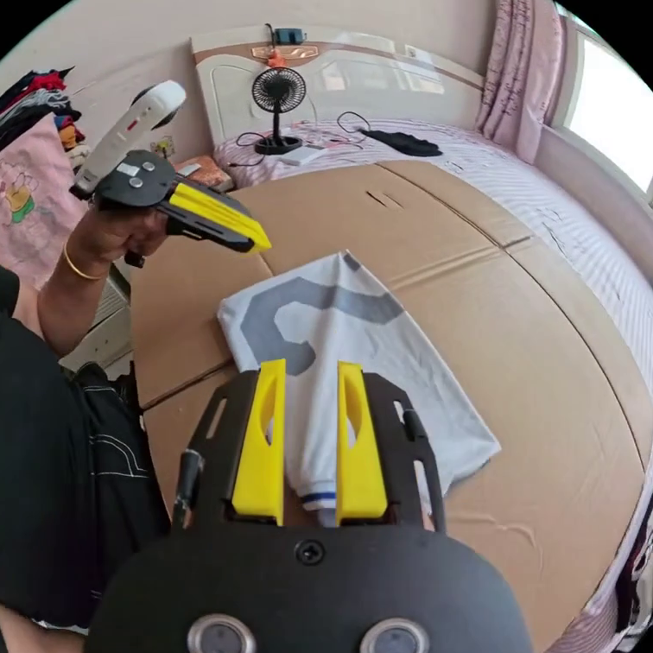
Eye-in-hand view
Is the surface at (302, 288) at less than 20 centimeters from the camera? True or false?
False.
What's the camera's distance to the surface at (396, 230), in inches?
I'd estimate 24.1 inches.
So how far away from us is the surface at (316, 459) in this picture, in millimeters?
The depth is 273 millimeters.
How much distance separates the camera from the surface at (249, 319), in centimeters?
Somewhere near 39.4 centimeters.
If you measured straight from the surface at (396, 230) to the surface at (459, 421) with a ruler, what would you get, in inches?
Straight line: 19.6 inches.
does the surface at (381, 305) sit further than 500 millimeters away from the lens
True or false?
False.
